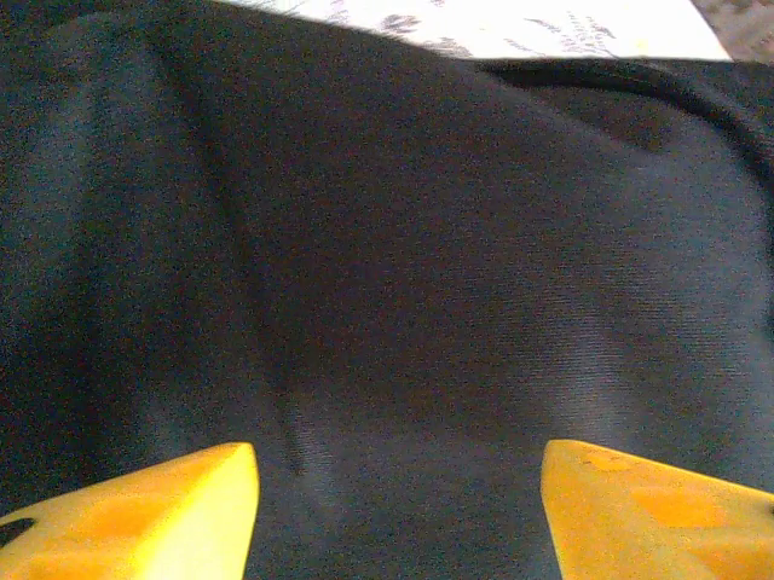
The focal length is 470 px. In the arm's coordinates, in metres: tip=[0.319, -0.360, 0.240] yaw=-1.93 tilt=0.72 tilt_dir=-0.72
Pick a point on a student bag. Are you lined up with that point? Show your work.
Student bag: pixel (399, 279)
Going straight down, the gripper lands at: (346, 438)
Gap right in the picture ≈ 0.015 m
Gap up in the picture ≈ 0.049 m
Picture right, in the arm's axes = (cos(yaw), sin(yaw)) = (cos(-1.93), sin(-1.93)) = (-0.352, -0.936)
Picture up, in the arm's axes = (-sin(yaw), cos(yaw)) = (0.936, -0.352)
Move = gap right · picture right + gap up · picture up = 0.015 · (-0.352, -0.936) + 0.049 · (0.936, -0.352) = (0.041, -0.031) m
Goal = tip + move = (0.319, -0.360) + (0.041, -0.031) = (0.360, -0.391) m
Distance to move = √(0.041² + (-0.031)²) = 0.051 m
Lined up (within 0.02 m)? 0.051 ≥ 0.02, so no
